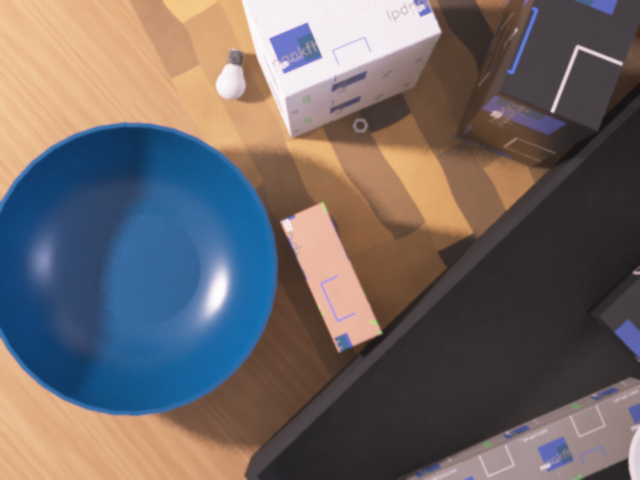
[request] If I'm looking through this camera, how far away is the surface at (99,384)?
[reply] About 72.5 cm.
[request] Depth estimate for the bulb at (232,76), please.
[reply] About 74.7 cm from the camera.
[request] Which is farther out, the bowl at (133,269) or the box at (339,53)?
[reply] Farther: the bowl
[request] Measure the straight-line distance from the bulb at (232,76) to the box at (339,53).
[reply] I get 16.9 cm.
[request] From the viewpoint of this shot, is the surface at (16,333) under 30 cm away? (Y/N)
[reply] N
